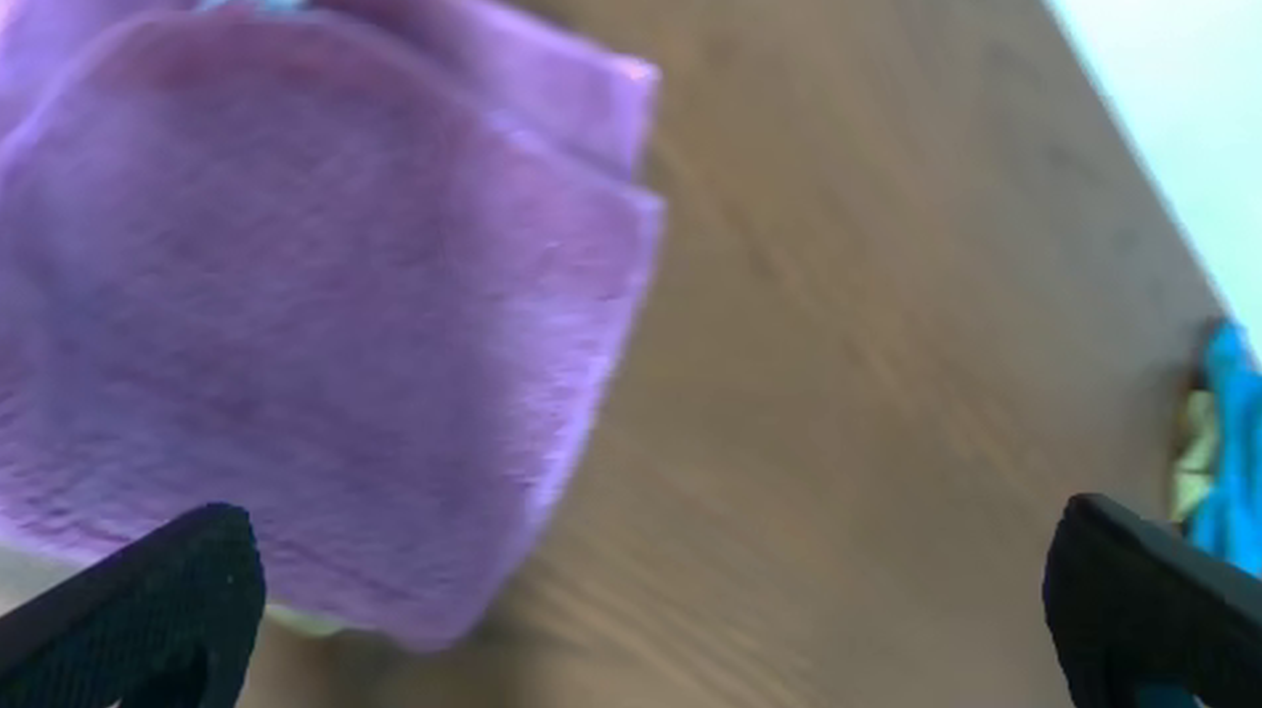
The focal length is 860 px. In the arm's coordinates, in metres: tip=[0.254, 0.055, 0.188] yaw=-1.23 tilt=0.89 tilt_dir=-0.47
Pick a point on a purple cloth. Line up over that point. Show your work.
Purple cloth: at (287, 340)
Spot straight below the gripper: (230, 424)
Gap right in the image ≈ 0.011 m
Gap up in the image ≈ 0.019 m
Image right, in the arm's axes = (cos(yaw), sin(yaw)) = (cos(-1.23), sin(-1.23)) = (0.334, -0.942)
Image up, in the arm's axes = (-sin(yaw), cos(yaw)) = (0.942, 0.334)
Move = gap right · image right + gap up · image up = 0.011 · (0.334, -0.942) + 0.019 · (0.942, 0.334) = (0.022, -0.004) m
Goal = tip + move = (0.254, 0.055) + (0.022, -0.004) = (0.276, 0.051) m
Length of the move = √(0.022² + (-0.004)²) = 0.022 m
Lined up before the move (within 0.02 m)? 0.022 ≥ 0.02, so no
